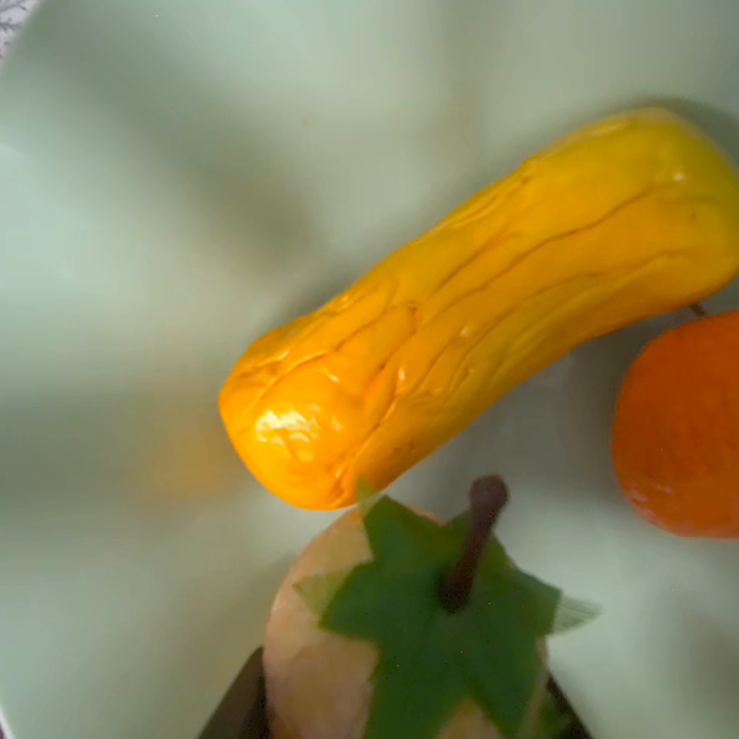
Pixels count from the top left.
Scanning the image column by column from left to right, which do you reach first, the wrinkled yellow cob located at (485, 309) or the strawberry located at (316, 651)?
The strawberry
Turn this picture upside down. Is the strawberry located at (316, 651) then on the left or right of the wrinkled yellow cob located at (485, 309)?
Right
